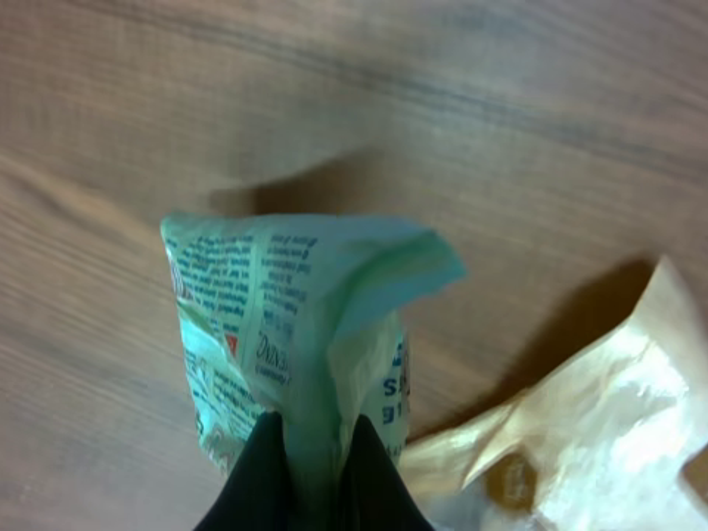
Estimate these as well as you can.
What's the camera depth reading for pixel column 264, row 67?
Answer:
174 mm
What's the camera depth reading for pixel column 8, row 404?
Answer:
219 mm
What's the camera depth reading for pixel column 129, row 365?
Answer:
211 mm
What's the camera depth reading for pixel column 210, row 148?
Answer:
183 mm
